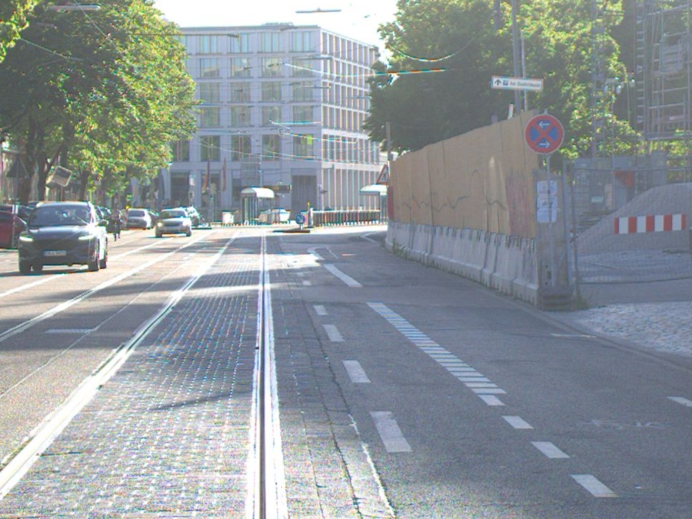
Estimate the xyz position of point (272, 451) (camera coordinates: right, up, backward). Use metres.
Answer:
(-0.44, -1.14, -14.87)

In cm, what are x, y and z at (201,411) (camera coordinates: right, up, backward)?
(-102, -106, -1749)

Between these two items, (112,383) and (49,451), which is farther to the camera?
(112,383)

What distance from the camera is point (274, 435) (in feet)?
51.6

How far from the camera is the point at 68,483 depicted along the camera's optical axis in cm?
1330

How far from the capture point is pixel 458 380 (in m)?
20.2

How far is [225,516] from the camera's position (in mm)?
11734

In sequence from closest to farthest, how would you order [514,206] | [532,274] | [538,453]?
[538,453] < [532,274] < [514,206]

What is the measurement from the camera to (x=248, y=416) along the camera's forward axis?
17110 mm

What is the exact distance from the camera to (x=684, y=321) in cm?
3079

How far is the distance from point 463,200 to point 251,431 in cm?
4524

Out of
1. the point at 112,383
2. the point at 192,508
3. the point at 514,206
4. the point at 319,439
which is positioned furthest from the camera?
the point at 514,206

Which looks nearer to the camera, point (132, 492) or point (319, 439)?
point (132, 492)

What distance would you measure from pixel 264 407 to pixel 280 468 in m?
3.70

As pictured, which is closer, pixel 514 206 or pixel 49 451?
pixel 49 451

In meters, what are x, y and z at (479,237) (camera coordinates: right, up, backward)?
(2.97, 0.49, -55.25)

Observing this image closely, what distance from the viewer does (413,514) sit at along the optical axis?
1185 cm

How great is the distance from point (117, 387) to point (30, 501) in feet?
27.2

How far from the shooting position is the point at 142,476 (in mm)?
13453

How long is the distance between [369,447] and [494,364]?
7.51m

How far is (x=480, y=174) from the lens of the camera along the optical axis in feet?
181

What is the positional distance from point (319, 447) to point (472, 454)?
102cm

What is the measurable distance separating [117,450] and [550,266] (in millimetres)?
25665
